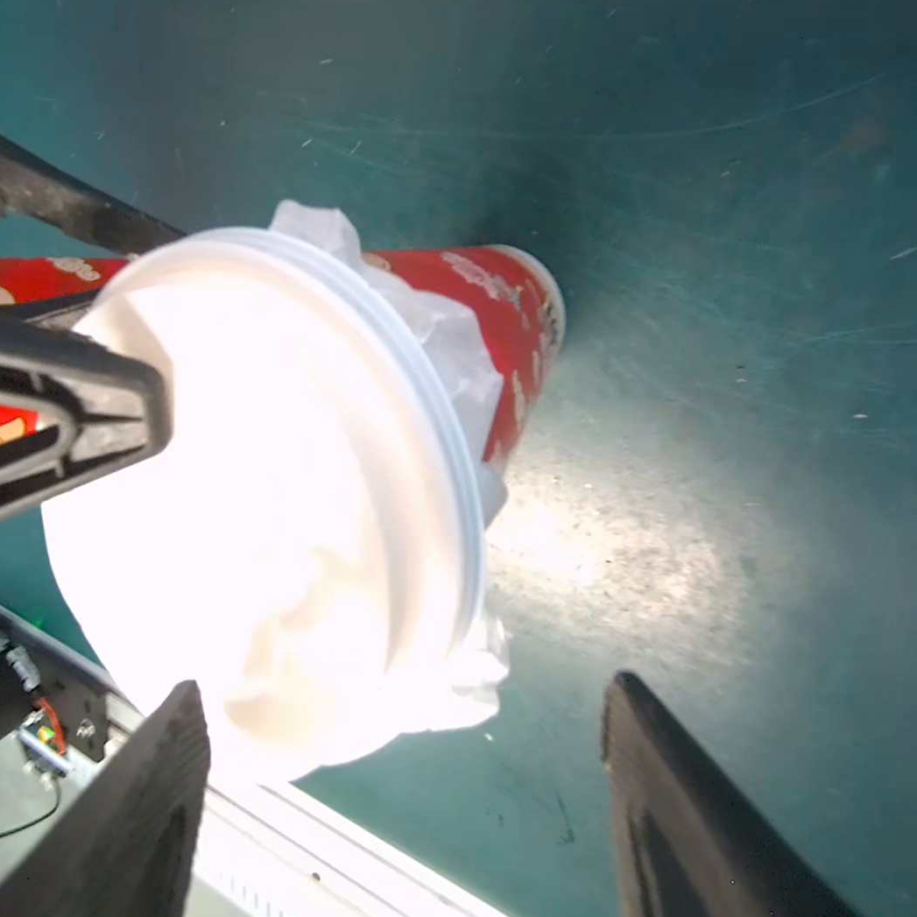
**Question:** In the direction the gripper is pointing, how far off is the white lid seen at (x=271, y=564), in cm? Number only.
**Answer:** 2.0

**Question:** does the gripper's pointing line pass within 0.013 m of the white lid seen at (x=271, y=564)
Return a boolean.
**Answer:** false

